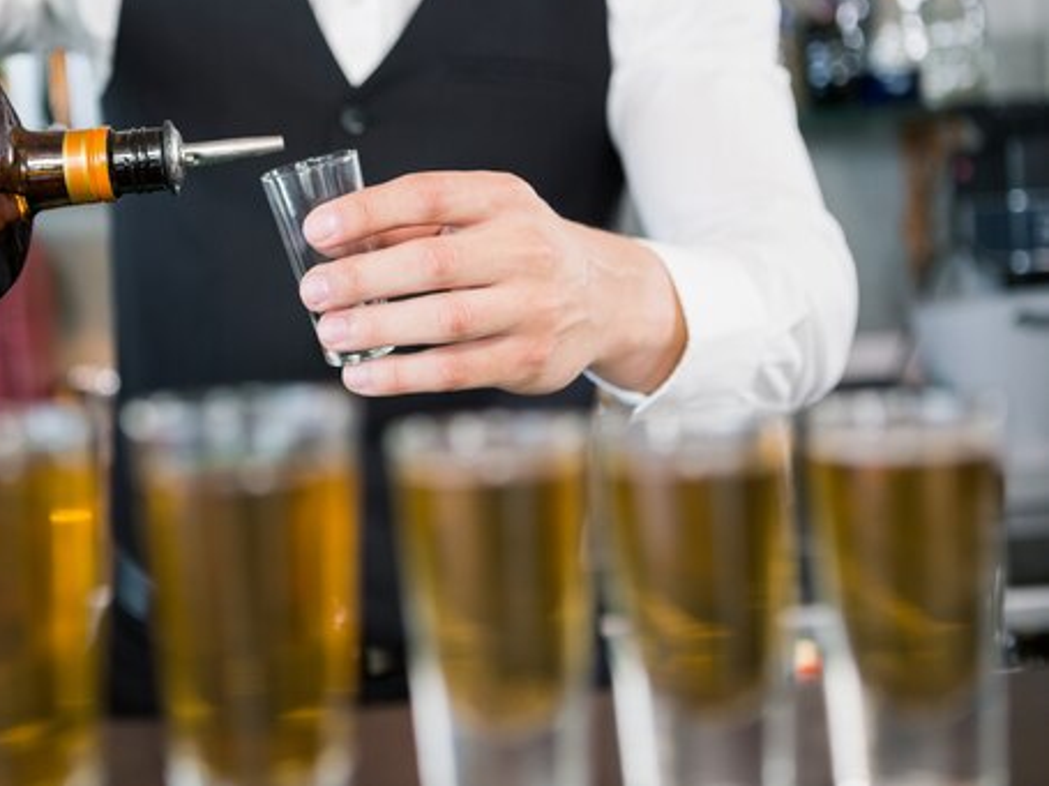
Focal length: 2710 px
What's the clear glass at (296, 208)'s width? Report lengths in millimeters. A rough figure will do. Number only. 39
Can u tell how long the clear glass at (296, 208) is
Report lengths in millimeters. A rough figure will do. Number only. 88
Tell me the distance from the camera to the clear glass at (296, 208). Report lengths in millimeters. A rough figure will do. Number only. 1151
